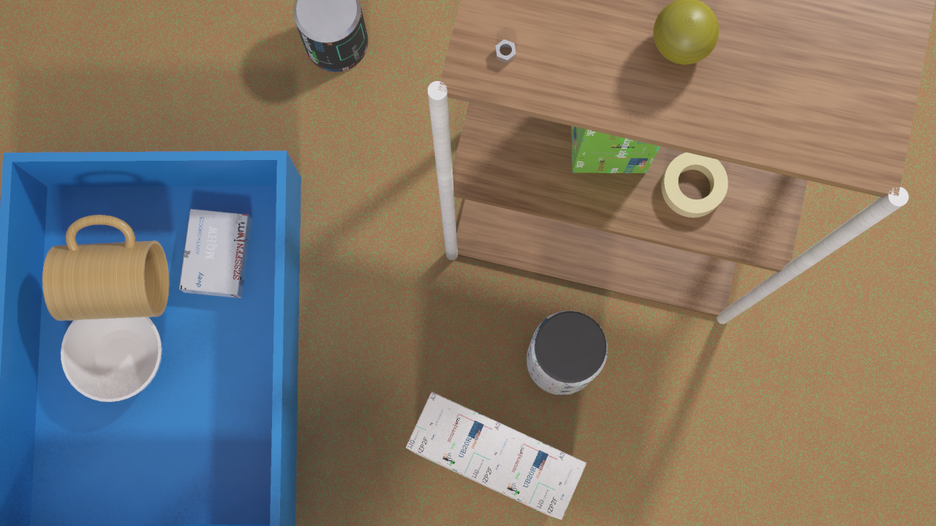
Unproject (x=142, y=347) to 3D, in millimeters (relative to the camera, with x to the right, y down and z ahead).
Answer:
(-363, 94, 1468)

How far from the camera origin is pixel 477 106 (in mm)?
1195

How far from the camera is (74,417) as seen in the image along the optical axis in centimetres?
145.9

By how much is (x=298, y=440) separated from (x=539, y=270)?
328mm

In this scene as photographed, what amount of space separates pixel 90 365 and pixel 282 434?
0.861ft

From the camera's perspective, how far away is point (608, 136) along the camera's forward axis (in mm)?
1063

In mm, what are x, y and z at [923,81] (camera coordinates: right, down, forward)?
(528, -211, 1525)

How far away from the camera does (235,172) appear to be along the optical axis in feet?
4.734

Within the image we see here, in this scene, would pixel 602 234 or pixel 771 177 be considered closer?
pixel 771 177

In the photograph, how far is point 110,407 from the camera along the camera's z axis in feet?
4.793

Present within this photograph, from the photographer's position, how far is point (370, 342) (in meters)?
1.475

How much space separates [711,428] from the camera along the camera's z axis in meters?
1.457

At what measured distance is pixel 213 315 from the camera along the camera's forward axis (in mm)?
1478

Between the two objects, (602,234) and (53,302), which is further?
(602,234)

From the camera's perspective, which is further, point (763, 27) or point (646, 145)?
point (646, 145)

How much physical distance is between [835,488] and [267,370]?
2.106ft

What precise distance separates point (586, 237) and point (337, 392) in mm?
330

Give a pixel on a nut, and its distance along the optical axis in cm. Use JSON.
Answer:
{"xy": [505, 44], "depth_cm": 88.2}
